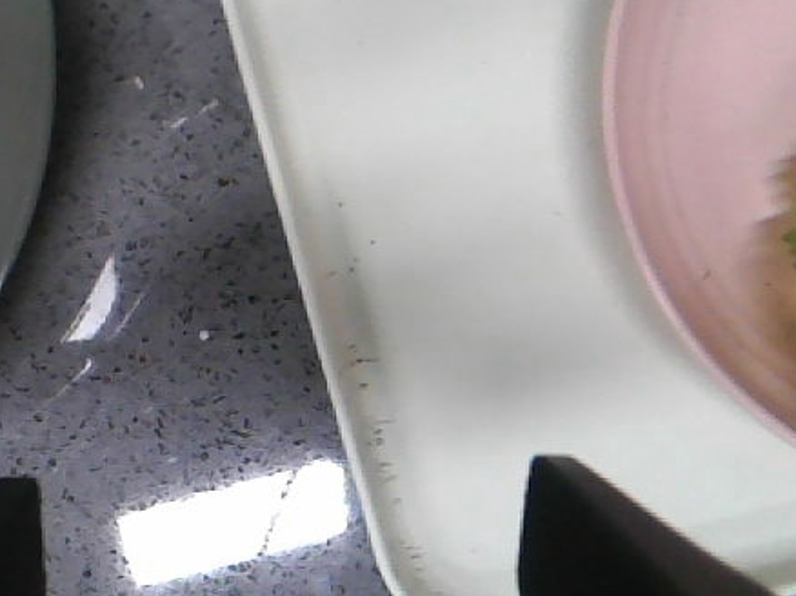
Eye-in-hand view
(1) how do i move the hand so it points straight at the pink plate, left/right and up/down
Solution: right by 12.2 cm; up by 3.9 cm
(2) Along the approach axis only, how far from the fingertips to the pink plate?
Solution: about 14.1 cm
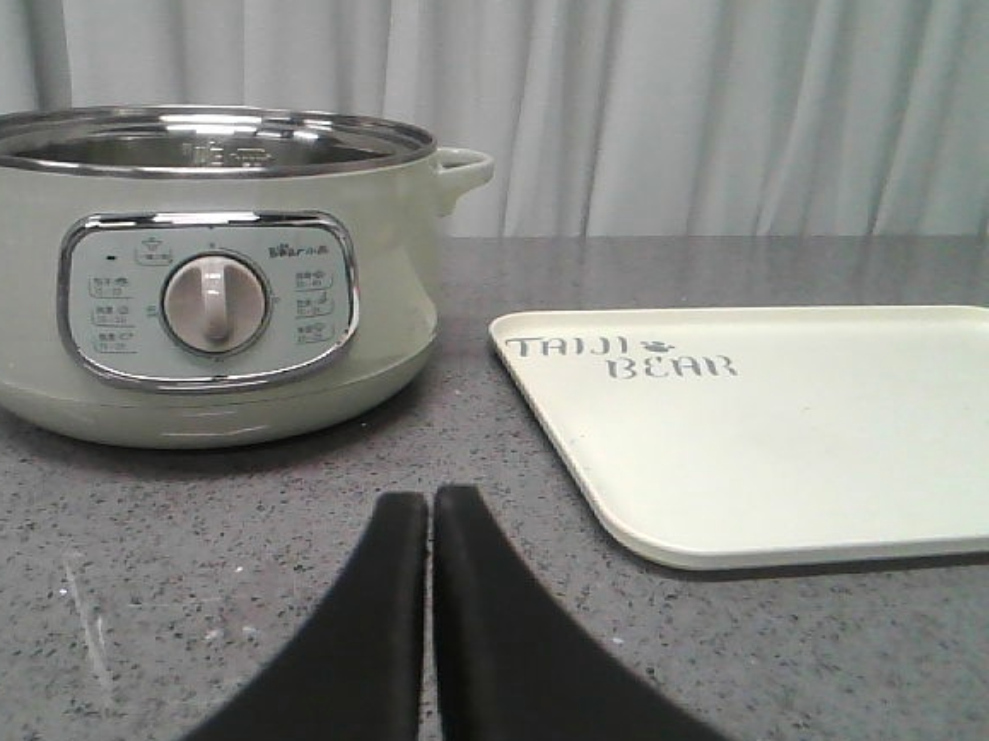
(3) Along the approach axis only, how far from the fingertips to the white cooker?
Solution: about 21.7 cm
